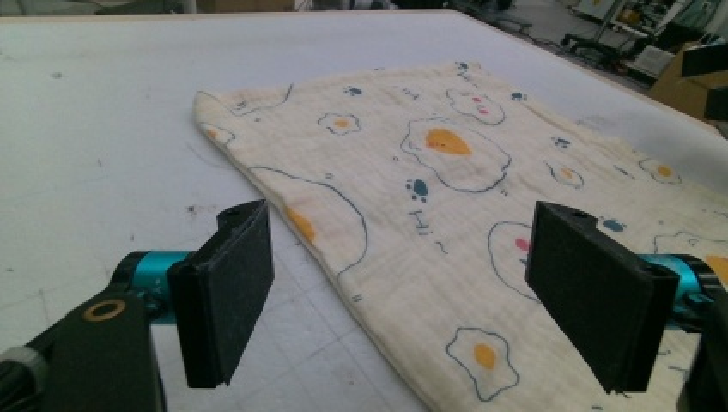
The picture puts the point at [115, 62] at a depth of 260 millimetres.
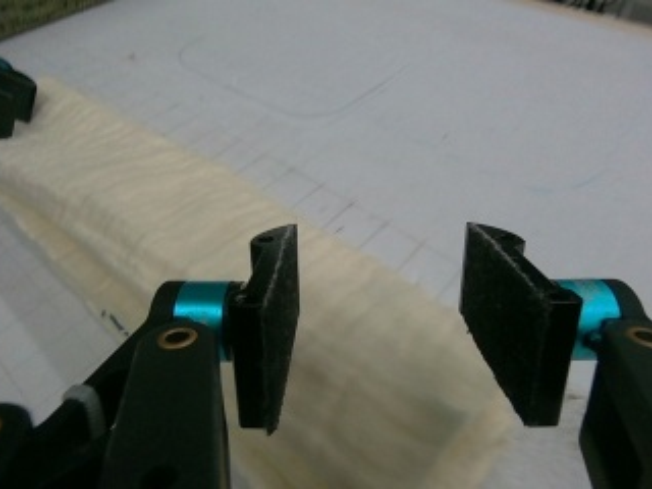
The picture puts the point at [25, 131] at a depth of 227 millimetres.
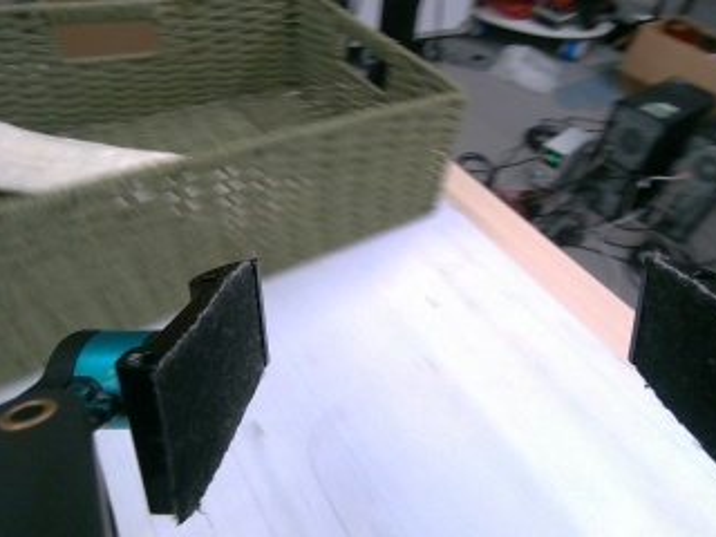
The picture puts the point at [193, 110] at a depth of 528 millimetres.
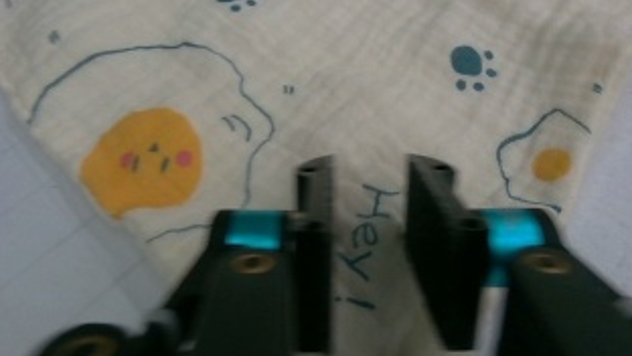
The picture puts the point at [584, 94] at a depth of 128 millimetres.
